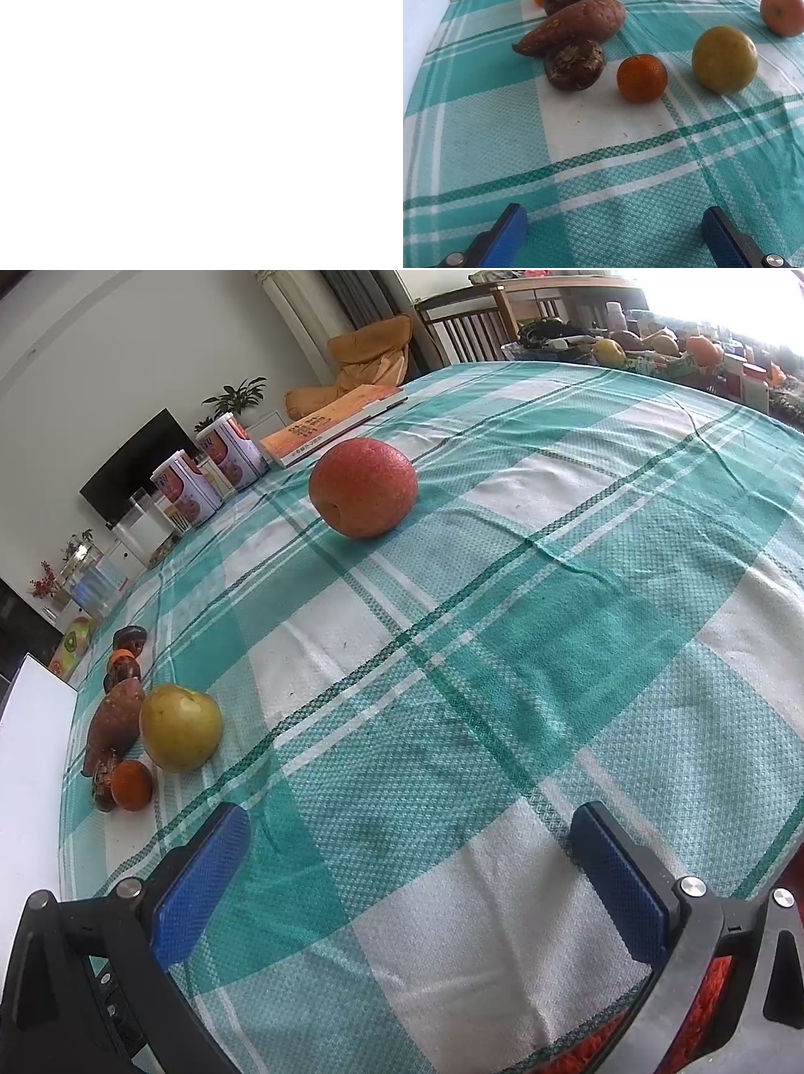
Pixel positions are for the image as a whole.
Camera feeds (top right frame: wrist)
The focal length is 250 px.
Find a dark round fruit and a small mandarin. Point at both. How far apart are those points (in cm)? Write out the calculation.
Dark round fruit: at (574, 64), depth ≈ 15.1 cm
Small mandarin: at (642, 78), depth ≈ 14.5 cm
Difference across the image ≈ 4.3 cm
Depth difference = 15.1 - 14.5 = 0.6 cm
Distance = sqrt(difference across the image^2 + depth difference^2) = sqrt(4.3^2 + 0.6^2) = 4.3 cm
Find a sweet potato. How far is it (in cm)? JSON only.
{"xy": [575, 24], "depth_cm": 17.0}
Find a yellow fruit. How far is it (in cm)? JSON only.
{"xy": [724, 59], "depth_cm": 14.5}
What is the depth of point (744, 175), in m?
0.131
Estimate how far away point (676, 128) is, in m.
0.149
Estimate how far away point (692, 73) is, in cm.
18.2
